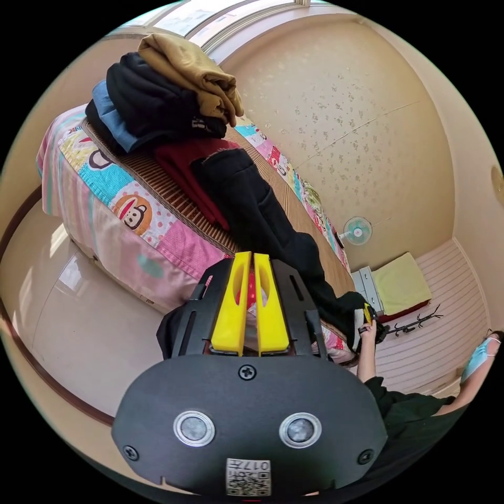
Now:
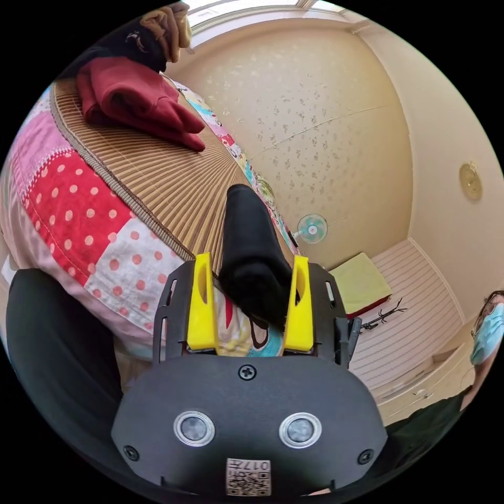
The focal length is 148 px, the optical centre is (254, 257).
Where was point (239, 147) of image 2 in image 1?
[285, 158]
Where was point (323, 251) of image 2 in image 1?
[367, 252]
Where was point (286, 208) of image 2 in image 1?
[332, 211]
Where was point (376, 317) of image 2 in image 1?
[414, 321]
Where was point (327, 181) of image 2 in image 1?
[371, 183]
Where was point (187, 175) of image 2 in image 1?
hidden
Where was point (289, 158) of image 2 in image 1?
[332, 164]
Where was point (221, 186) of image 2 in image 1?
hidden
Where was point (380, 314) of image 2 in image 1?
[418, 318]
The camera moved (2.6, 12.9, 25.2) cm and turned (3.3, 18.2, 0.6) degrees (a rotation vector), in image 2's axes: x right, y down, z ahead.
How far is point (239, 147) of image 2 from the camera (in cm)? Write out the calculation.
Match in image 1: (285, 158)
Lens distortion: too large to triangulate
Estimated depth ≈ 150.1 cm
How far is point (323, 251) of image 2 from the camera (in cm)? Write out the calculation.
Match in image 1: (367, 252)
Lens distortion: too large to triangulate
Estimated depth ≈ 265.5 cm
